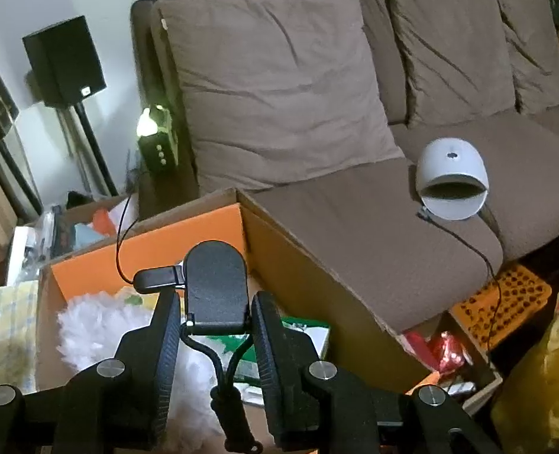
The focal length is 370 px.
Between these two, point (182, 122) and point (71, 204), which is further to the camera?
point (71, 204)

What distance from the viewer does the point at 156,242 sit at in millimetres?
389

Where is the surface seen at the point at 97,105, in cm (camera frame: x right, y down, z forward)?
(-55.9, -38.2, 99.0)

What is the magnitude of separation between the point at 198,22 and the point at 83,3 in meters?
0.409

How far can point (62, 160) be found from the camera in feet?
3.368

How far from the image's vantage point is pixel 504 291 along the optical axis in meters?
0.859

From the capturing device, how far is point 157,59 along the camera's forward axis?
916 mm

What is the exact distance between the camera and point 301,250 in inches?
12.91

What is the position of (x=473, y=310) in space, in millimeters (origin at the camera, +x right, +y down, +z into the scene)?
(513, 219, 838)

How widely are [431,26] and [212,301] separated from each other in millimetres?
1144

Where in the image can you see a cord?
(215, 292)

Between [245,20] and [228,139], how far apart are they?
0.310m

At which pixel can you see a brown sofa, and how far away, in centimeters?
[401, 109], 104.1 centimeters

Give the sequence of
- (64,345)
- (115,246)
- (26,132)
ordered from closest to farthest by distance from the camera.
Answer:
1. (64,345)
2. (115,246)
3. (26,132)

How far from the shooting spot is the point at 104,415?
0.062 m

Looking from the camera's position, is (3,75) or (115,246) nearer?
(115,246)

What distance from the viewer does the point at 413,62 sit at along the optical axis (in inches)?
38.06

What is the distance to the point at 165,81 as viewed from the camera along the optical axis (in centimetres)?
90.4

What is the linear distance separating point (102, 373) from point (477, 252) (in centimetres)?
72.1
